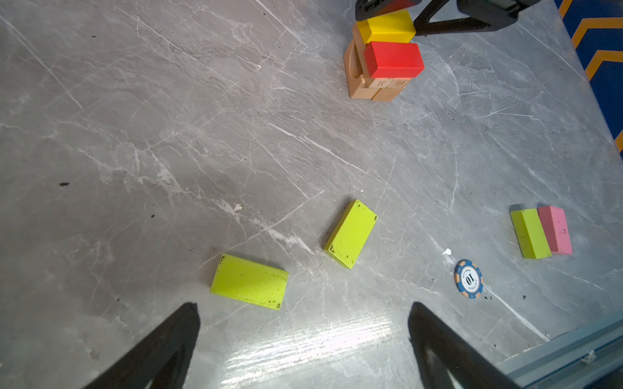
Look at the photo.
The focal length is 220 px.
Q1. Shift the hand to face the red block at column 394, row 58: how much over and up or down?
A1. Right by 9.7 cm and up by 10.0 cm

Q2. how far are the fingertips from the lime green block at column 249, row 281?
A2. 10.4 cm

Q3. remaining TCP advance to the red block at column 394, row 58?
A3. 19.5 cm

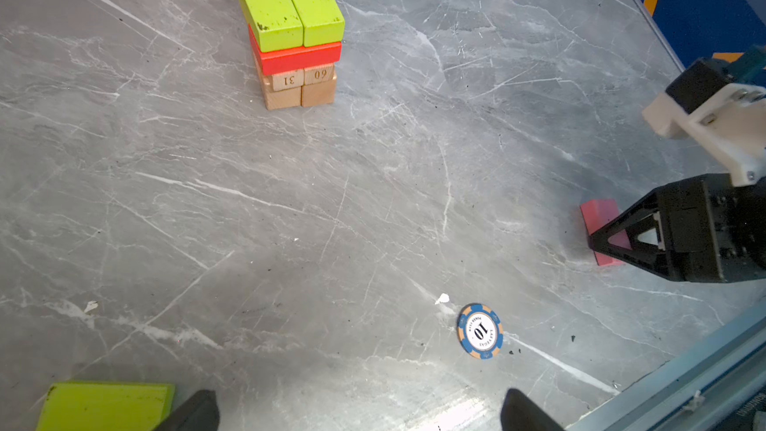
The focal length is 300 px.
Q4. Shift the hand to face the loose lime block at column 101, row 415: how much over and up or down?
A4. Left by 14.4 cm and down by 7.2 cm

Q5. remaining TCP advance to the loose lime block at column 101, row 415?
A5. 4.8 cm

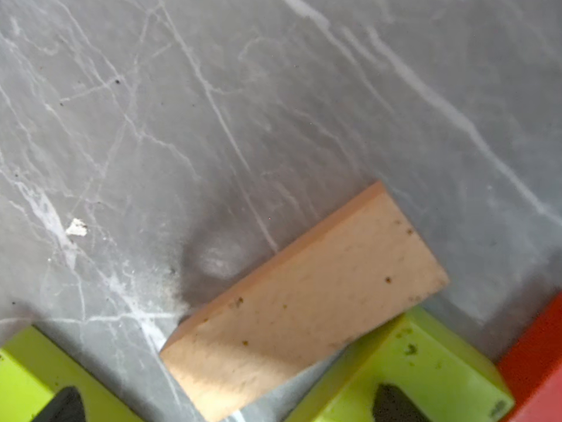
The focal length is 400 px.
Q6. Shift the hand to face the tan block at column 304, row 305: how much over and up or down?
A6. Right by 2.0 cm and up by 1.8 cm

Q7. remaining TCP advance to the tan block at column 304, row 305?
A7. 1.3 cm

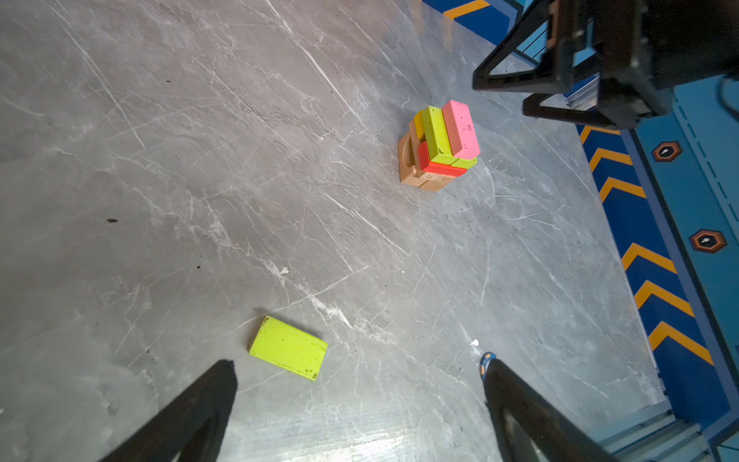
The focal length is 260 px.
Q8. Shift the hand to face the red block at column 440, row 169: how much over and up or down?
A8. Right by 9.8 cm and up by 0.6 cm

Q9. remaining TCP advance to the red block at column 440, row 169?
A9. 23.9 cm

